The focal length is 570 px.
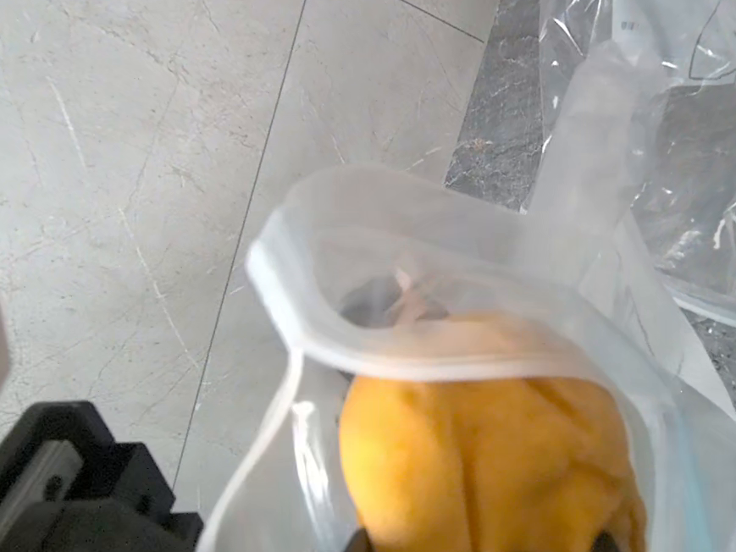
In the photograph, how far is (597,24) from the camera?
38.6cm

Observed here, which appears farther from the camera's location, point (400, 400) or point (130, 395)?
point (130, 395)

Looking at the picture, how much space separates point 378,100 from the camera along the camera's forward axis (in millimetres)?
652

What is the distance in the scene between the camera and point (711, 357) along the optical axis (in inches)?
11.89

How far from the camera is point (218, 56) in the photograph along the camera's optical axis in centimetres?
59.2

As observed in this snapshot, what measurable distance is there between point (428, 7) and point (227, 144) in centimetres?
26.1

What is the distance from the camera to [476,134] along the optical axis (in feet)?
1.902

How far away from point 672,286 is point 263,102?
0.449 meters

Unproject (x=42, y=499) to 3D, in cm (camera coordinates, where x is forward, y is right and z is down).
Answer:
(15.4, -7.1, 4.7)

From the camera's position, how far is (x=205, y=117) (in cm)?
60.8

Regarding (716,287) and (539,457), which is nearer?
(539,457)

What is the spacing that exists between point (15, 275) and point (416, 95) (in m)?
0.423

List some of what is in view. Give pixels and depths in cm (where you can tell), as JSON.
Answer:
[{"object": "wrinkled orange-tan potato", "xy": [483, 453], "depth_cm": 8.1}, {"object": "clear plastic zipper bag", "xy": [317, 341]}]

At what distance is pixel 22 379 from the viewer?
0.642 m

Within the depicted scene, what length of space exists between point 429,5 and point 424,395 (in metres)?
0.632

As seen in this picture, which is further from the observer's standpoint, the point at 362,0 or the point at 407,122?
the point at 407,122

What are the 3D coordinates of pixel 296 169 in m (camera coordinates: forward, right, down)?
(0.650, -0.073, -0.110)

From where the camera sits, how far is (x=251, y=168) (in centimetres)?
63.7
